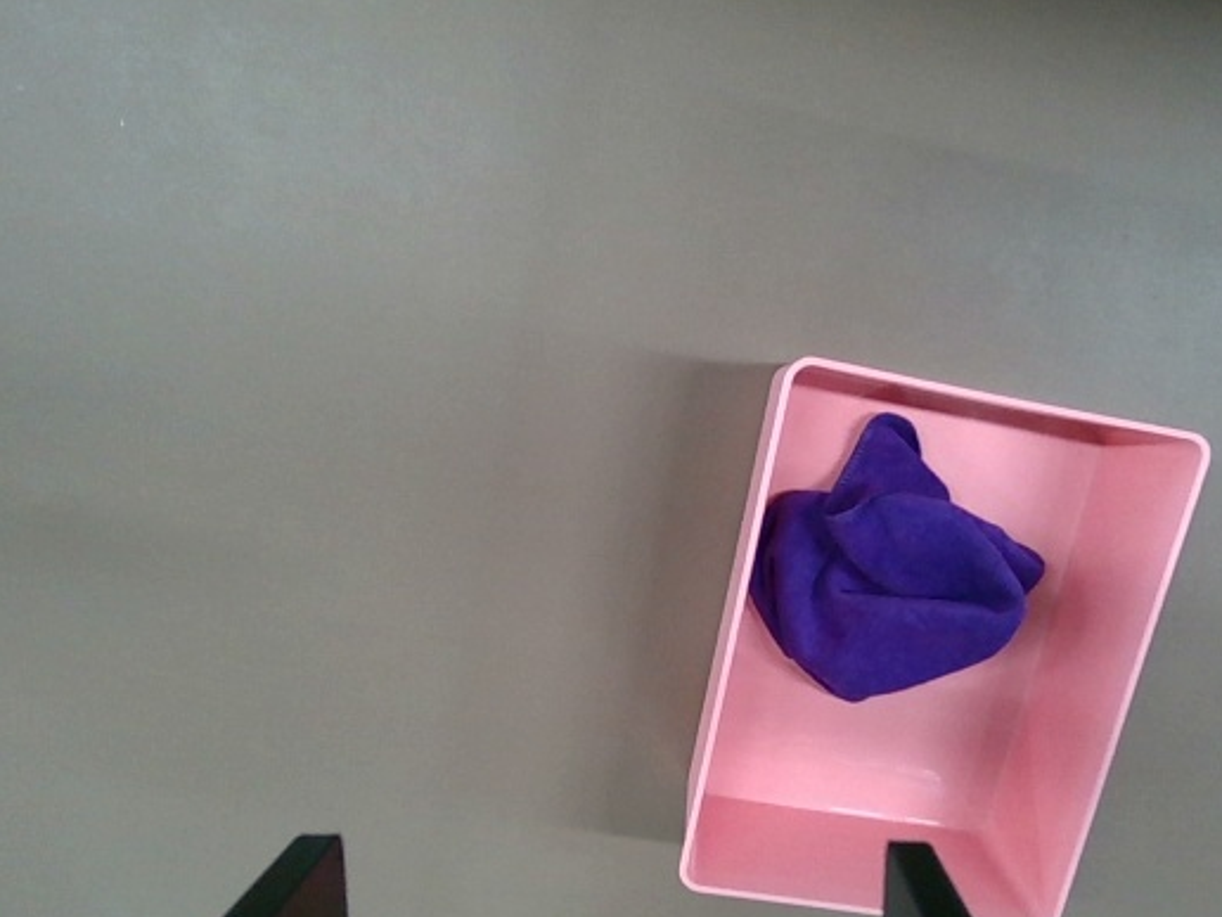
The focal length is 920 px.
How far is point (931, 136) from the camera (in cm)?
55.0
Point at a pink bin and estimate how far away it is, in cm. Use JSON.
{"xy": [981, 761], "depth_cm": 64.6}
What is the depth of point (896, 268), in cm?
56.7
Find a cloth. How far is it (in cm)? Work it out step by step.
Location: (882, 584)
Edges: (800, 490), (971, 665)
Apparent size = sqrt((971 - 800)**2 + (665 - 490)**2) = 245 px
True size ~ 15.1 cm
Distance = focal length * true size / apparent size = 920 * 15.1 / 245 = 56.7 cm
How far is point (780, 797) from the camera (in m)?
0.645
